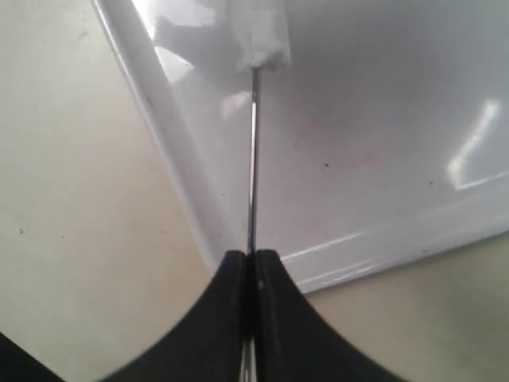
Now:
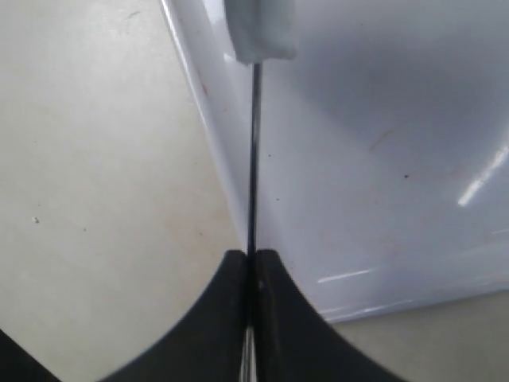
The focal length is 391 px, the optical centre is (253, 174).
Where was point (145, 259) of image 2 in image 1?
[117, 259]
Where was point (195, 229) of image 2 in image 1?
[156, 228]
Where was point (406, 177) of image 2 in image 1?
[328, 167]
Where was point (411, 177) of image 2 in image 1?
[332, 167]
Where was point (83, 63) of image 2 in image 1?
[43, 84]
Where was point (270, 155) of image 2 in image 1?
[213, 156]
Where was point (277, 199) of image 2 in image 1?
[223, 195]
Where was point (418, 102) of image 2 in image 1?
[332, 99]
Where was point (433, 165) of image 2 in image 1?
[349, 155]
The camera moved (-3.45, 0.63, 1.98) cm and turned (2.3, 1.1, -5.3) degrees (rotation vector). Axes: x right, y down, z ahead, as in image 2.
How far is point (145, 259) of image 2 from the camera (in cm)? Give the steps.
In image 1: (117, 259)
Lens distortion: small
Without the rotation = (117, 259) rotated by (-2.3, -1.1, 5.3) degrees = (99, 263)
Parallax in x = 99 − 145 = -46 px
Pixels from centre = 99 − 253 = -154 px
Depth = (focal length × move right − pixels from centre × move ahead) ÷ parallax = (391 × (-3.45) − (-154) × 1.98) ÷ (-46) = (-1348.95 − (-304.92)) ÷ (-46) = -1044.03 ÷ (-46) = 22.7 cm
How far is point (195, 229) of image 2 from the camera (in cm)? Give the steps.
In image 1: (156, 228)
Lens distortion: small
Without the rotation = (156, 228) rotated by (-2.3, -1.1, 5.3) degrees = (142, 235)
Parallax in x = 142 − 195 = -53 px
Pixels from centre = 142 − 253 = -111 px
Depth = (focal length × move right − pixels from centre × move ahead) ÷ parallax = (391 × (-3.45) − (-111) × 1.98) ÷ (-53) = (-1348.95 − (-219.78)) ÷ (-53) = -1129.17 ÷ (-53) = 21.3 cm
